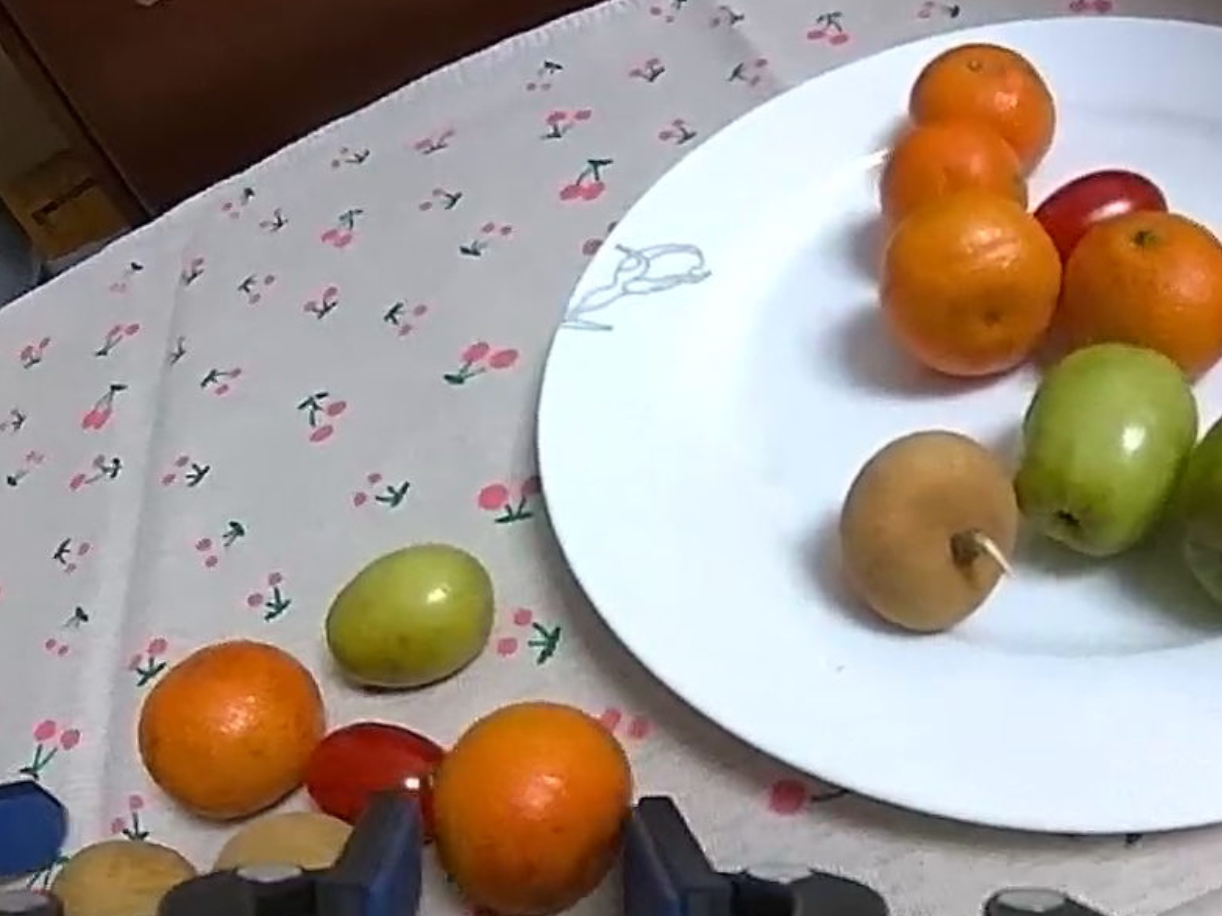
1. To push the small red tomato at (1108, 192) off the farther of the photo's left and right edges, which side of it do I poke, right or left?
Right.
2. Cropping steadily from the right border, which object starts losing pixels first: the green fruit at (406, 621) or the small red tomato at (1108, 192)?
The small red tomato.
